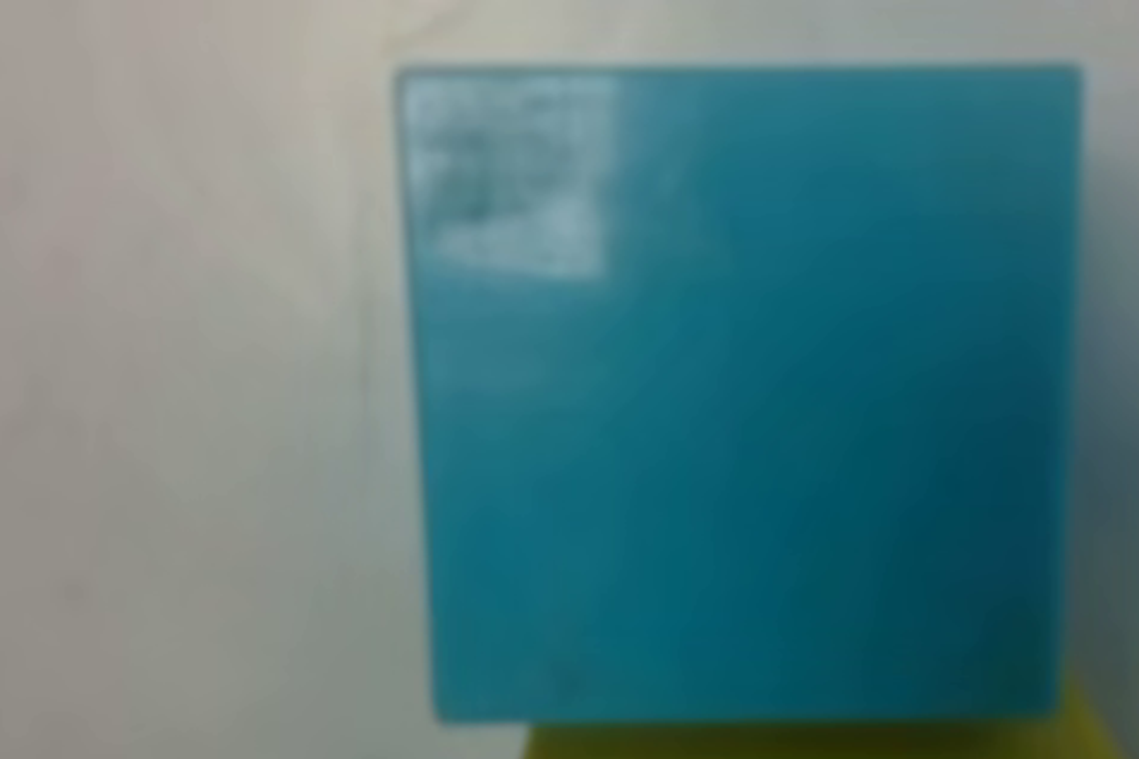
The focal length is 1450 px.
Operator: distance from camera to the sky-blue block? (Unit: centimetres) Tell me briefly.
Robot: In this image, the depth of the sky-blue block is roughly 9.0 centimetres.
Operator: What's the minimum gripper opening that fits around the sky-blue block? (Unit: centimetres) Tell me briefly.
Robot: The real width of the sky-blue block is roughly 4.1 centimetres.
